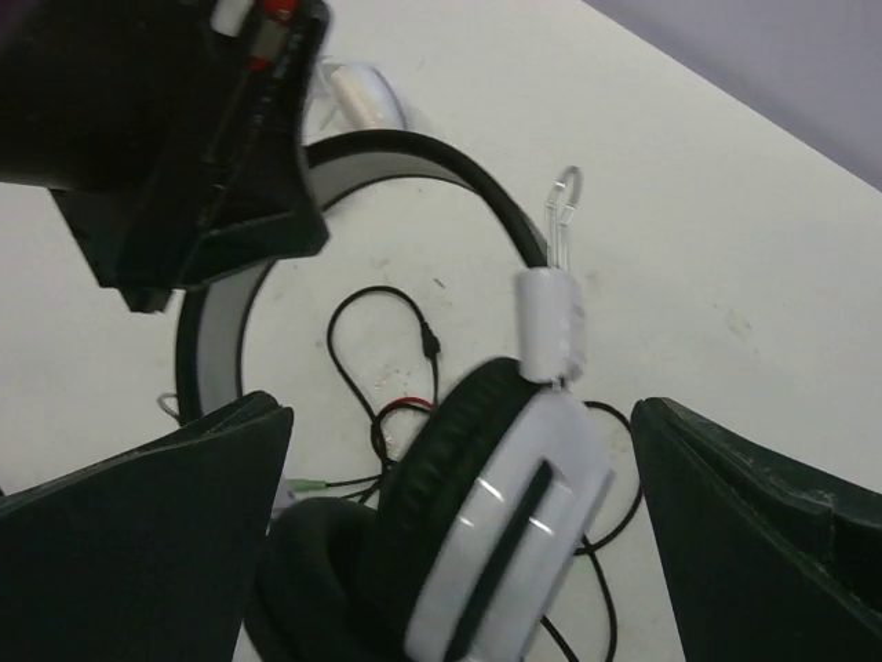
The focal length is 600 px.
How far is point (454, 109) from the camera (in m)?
0.584
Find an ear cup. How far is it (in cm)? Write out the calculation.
Pixel: (472, 419)
Endpoints: (369, 609), (505, 358)
Apparent span = sqrt((505 - 369)^2 + (609 - 358)^2) = 285 px
True span: about 7.8 cm
Depth = focal length * true span / apparent span = 600 * 7.8 / 285 = 16.4 cm
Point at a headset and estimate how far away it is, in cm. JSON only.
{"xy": [419, 579], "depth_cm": 15.6}
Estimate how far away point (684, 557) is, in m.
0.111
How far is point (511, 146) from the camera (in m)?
0.565
